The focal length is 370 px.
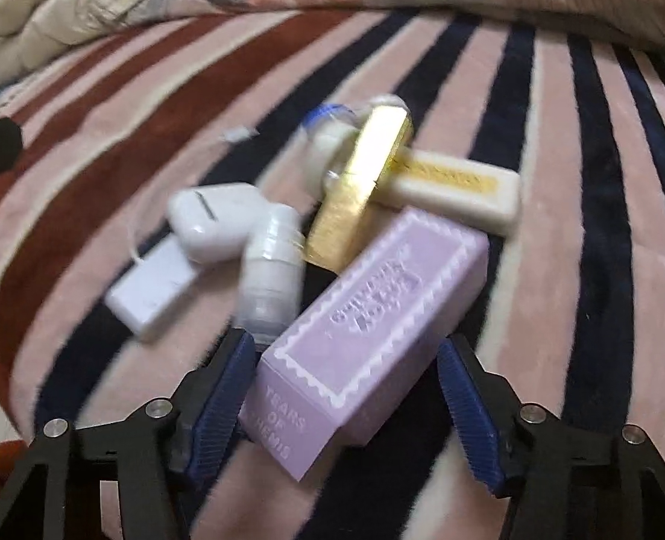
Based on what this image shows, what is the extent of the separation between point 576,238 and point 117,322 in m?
0.224

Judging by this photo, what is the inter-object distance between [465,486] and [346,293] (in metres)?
0.079

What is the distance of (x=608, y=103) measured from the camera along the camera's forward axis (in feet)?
0.734

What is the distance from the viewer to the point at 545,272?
0.148m

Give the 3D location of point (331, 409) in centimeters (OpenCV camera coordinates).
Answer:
(0.0, 3.9, 9.9)

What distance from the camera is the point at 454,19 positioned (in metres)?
0.331

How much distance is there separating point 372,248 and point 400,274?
15mm

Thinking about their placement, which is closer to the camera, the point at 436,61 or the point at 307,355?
the point at 307,355

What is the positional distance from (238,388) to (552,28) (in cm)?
48.4

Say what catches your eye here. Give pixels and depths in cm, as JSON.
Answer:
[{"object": "white bottle", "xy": [271, 273], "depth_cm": 13.8}, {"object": "lilac box", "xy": [373, 334], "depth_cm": 11.2}, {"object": "flat white adapter", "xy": [156, 291], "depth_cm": 14.9}, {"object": "gold box", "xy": [361, 189], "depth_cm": 15.5}, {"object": "white earbud case", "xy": [216, 219], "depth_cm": 15.3}, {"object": "cream box", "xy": [457, 189], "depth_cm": 16.2}]

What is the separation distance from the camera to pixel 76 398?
0.426 feet

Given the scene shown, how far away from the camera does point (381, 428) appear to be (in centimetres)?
12.0

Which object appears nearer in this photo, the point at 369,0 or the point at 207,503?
the point at 207,503

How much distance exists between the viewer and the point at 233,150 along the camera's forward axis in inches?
8.33

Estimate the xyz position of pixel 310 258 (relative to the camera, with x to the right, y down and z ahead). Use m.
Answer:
(-0.009, -0.005, 0.152)

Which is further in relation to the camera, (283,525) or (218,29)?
(218,29)

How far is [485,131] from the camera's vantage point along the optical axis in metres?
0.205

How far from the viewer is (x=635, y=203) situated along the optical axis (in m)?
0.164
